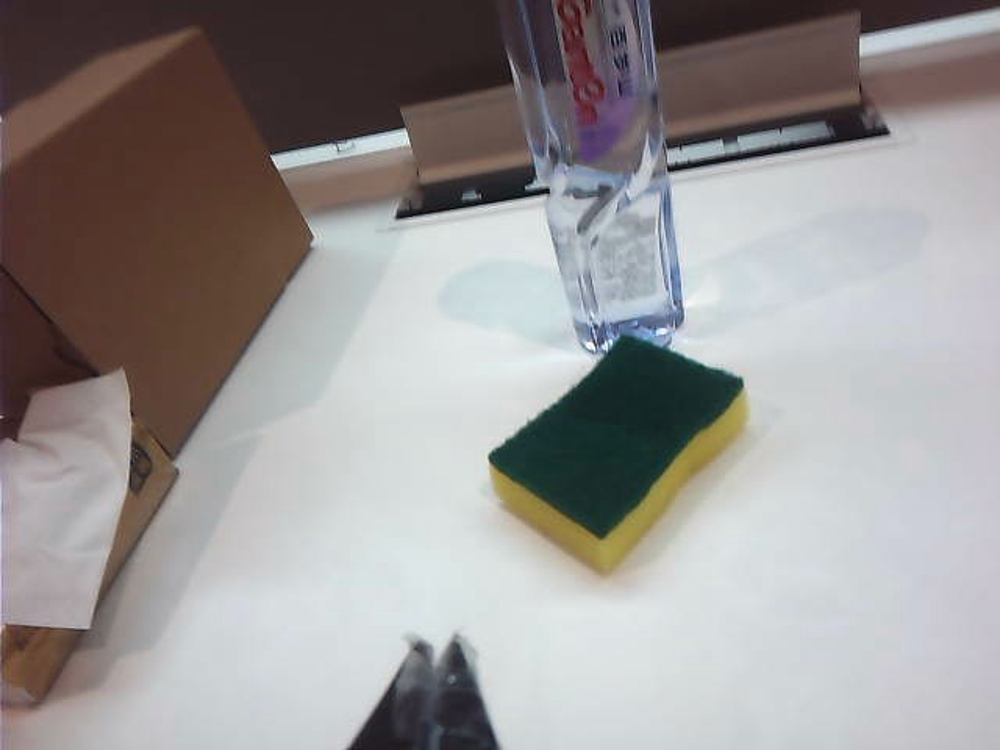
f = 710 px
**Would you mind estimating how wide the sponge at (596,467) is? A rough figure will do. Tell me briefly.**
It measures about 0.07 metres.

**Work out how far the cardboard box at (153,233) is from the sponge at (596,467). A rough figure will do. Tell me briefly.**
Looks like 0.30 metres.

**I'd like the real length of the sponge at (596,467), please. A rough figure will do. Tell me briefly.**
close to 0.11 metres

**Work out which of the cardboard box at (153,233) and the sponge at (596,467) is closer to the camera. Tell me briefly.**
Closer: the sponge

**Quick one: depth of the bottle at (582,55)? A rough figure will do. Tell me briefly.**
Depth: 0.28 metres.

